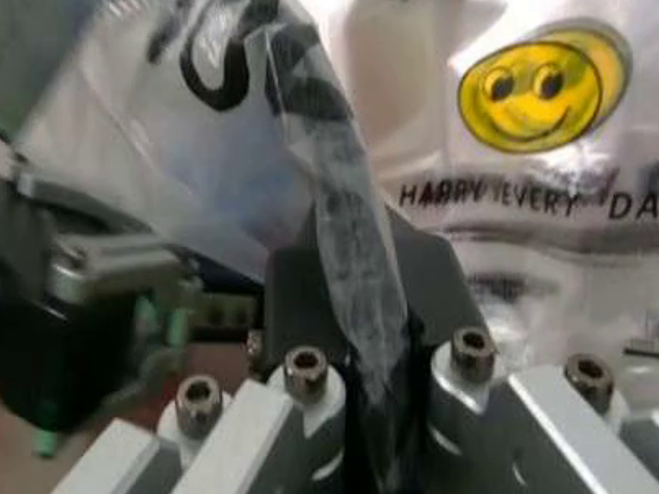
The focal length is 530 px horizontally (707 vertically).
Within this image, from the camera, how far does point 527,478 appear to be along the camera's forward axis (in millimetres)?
82

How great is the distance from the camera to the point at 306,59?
0.387ft

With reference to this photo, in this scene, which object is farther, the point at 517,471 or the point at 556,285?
the point at 556,285

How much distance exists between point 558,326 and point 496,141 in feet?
0.366

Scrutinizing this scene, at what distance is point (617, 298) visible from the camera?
14.48 inches

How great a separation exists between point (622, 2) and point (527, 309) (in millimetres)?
177

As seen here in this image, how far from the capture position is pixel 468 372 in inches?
3.76

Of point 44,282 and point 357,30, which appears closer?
point 44,282

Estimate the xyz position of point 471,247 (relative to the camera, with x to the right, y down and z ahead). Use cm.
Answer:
(11.6, 0.0, 44.7)

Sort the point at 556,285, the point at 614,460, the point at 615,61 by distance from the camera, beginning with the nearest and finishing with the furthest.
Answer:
the point at 614,460 < the point at 615,61 < the point at 556,285

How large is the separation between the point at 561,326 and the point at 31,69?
371mm

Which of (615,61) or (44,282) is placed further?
(615,61)

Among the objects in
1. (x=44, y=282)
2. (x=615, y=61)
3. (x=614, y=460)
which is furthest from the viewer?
(x=615, y=61)

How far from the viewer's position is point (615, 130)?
0.346 meters

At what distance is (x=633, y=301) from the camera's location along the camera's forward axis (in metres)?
0.362

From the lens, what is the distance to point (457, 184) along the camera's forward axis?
443mm

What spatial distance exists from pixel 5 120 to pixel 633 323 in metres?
0.371

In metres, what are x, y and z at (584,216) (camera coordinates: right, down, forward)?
(0.170, -0.016, 0.367)

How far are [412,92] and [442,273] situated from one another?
1.086 feet

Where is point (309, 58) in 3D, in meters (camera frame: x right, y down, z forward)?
(-0.004, -0.032, 0.118)

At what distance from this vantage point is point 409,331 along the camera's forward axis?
106mm

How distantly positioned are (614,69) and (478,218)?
0.131m

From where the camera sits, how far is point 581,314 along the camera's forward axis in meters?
0.387
